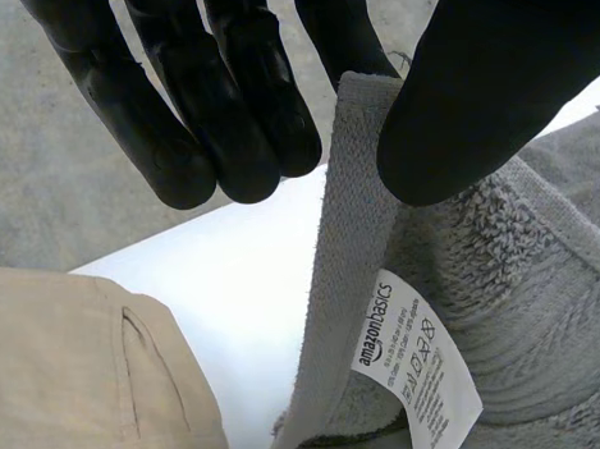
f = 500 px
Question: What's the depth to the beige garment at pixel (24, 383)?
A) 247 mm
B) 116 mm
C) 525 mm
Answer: A

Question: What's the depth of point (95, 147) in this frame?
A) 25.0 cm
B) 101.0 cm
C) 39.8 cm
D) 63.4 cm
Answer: D

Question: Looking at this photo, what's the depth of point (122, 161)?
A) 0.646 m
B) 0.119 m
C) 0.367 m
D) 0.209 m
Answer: A

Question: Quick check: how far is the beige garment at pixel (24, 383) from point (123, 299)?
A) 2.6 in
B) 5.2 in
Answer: B

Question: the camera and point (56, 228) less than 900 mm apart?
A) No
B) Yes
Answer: B

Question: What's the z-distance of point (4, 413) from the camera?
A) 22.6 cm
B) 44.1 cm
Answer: A

